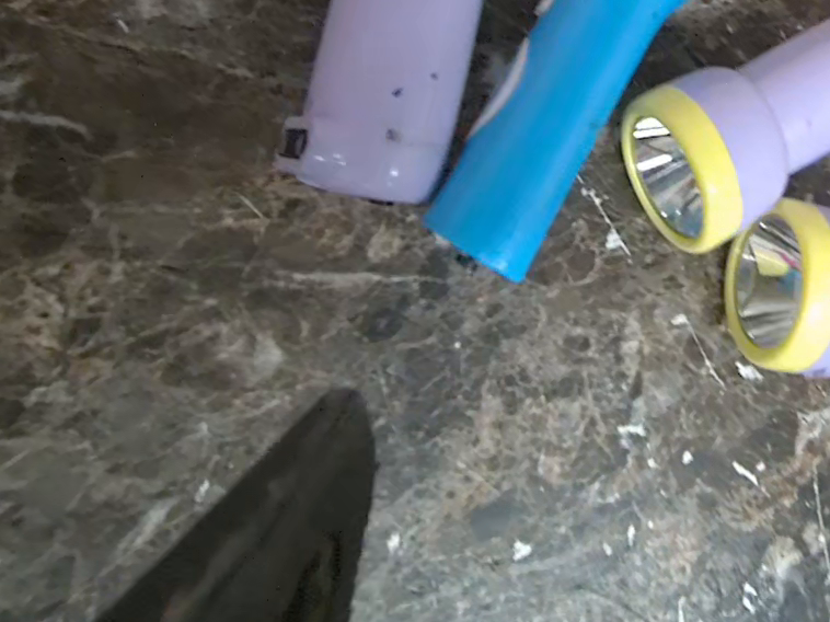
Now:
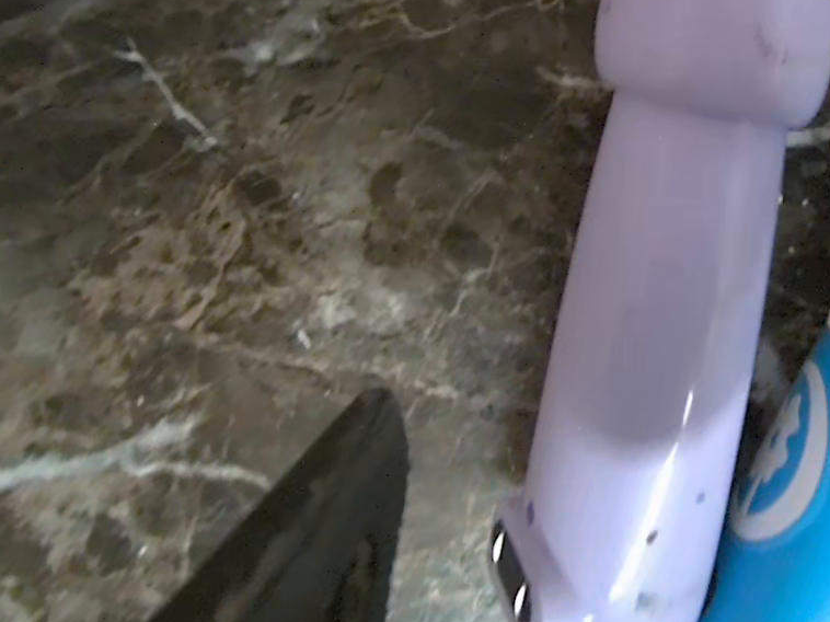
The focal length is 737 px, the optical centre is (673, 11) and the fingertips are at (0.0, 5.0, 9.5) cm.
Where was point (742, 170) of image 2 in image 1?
out of view
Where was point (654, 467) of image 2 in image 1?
[401, 50]
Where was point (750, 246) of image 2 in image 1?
out of view
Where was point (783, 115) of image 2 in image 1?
out of view
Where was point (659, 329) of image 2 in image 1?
out of view
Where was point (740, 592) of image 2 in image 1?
[465, 165]
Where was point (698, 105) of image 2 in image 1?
out of view
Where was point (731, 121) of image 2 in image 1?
out of view
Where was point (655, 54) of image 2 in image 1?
out of view
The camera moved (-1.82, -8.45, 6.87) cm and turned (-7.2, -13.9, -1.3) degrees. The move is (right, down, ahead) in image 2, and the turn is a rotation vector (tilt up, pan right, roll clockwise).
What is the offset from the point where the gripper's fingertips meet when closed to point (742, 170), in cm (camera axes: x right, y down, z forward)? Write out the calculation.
Same point in image 1: out of view, so can't triangulate
Depth ≈ 12.8 cm
Right of the camera ≈ 1.2 cm
Down from the camera ≈ 2.6 cm
From the fingertips = (right, down, depth) - fingertips = (1.2, 2.6, 12.8) - (0.0, 5.0, 9.5) = (1.2, -2.4, 3.3) cm
Would the fingertips close on that exact spot? no
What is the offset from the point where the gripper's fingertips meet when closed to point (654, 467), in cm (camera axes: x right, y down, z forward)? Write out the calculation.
Same point in image 1: (401, 50)
Lens distortion: small
Corrected for the turn = (401, 50) rotated by (7.2, 13.9, 1.3) degrees = (591, -47)
Shift in y = -47 - 467 = -514 px
Pixels from centre = -47 - 11 = -58 px
Depth = (focal length * move down - pixels from centre * move ahead) / shift = (737 * (-8.45) - (-58) * 6.87) / (-514) = (-6227.65 - (-398.46)) / (-514) = -5829.19 / (-514) = 11.3 cm
Right of the camera ≈ -0.3 cm
Down from the camera ≈ 6.5 cm
From the fingertips = (right, down, depth) - fingertips = (-0.3, 6.5, 11.3) - (0.0, 5.0, 9.5) = (-0.3, 1.5, 1.8) cm
Would the fingertips close on that exact spot? no
